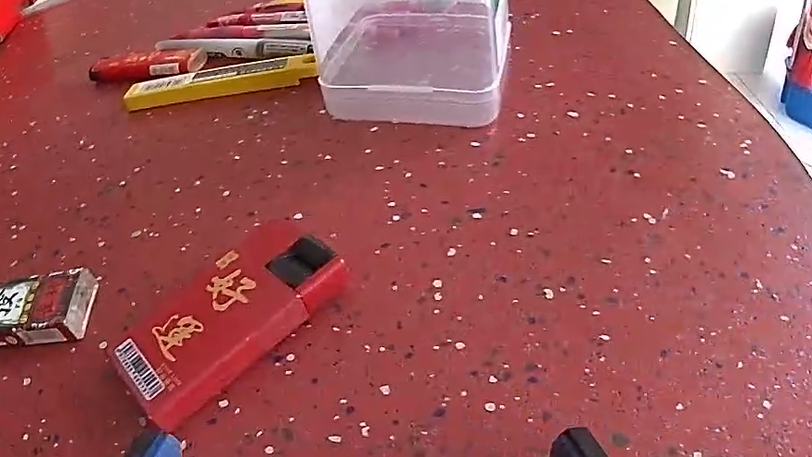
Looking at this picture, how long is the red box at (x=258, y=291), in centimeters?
6.7cm

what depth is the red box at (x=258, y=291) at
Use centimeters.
15.3cm

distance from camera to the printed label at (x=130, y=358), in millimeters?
146mm

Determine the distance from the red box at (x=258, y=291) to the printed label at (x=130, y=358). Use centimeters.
4.1cm

